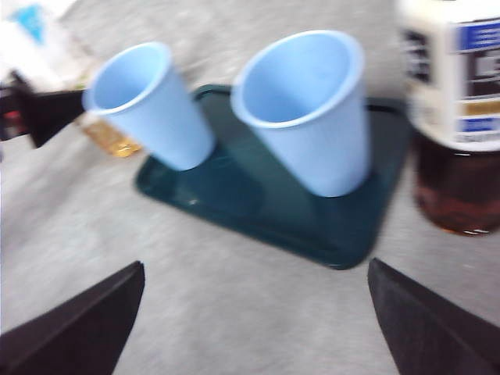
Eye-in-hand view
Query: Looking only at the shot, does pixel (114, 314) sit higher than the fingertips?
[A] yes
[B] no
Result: B
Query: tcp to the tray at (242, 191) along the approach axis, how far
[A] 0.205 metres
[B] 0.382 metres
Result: A
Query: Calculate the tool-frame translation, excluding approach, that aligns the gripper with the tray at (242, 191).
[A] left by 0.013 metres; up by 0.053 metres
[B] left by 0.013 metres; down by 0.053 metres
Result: B
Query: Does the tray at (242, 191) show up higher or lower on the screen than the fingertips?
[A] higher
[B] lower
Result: A
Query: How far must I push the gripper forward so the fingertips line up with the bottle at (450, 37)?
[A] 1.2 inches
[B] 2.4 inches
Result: A
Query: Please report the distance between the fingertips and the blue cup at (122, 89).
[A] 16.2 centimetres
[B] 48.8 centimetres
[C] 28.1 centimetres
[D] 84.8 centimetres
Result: C
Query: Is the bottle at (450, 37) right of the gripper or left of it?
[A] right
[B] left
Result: A
